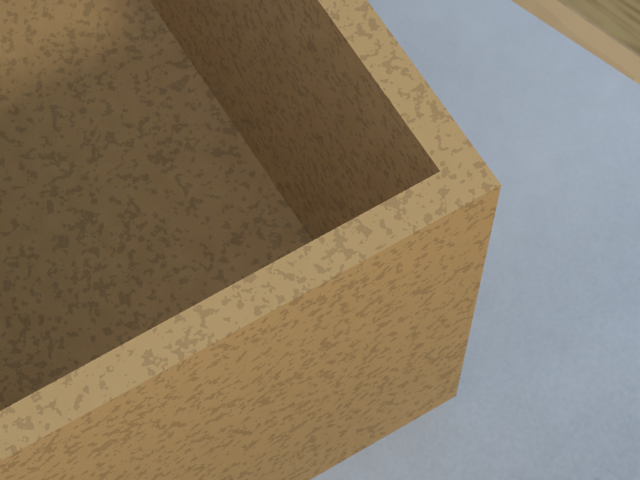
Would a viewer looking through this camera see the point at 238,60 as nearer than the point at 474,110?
Yes

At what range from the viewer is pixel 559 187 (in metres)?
0.610

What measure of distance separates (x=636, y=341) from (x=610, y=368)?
11 millimetres

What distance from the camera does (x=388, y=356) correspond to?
52.6 cm

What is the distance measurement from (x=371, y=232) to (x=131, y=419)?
6.3 cm

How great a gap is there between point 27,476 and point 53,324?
0.128 meters

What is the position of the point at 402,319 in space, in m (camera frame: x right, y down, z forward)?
(0.019, 0.018, 0.511)

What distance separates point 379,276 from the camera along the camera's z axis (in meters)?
0.479

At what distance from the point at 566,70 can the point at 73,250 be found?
0.147 meters

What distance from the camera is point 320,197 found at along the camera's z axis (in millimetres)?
570

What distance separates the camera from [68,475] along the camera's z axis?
0.473 meters

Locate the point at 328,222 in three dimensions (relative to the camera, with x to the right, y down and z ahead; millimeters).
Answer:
(2, -4, 575)

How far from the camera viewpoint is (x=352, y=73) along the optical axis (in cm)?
49.7

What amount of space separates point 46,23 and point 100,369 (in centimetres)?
19.4

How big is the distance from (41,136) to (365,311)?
0.152 metres

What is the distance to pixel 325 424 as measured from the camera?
1.778ft

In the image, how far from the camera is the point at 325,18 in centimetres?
49.5

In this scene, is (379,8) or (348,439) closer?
(348,439)

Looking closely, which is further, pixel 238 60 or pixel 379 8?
pixel 379 8

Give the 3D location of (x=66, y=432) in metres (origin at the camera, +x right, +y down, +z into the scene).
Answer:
(-0.051, 0.039, 0.453)

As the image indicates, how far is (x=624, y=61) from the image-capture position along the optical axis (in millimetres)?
629
